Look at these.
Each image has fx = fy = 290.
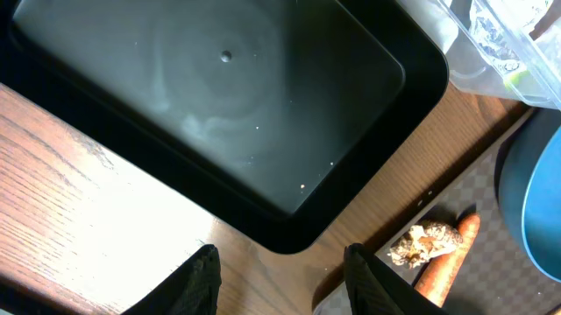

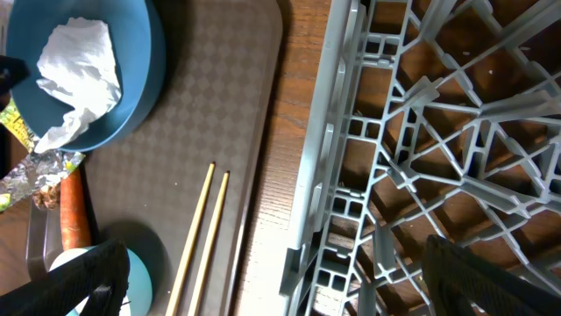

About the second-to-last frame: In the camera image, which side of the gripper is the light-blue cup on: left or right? right
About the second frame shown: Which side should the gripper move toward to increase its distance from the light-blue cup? right
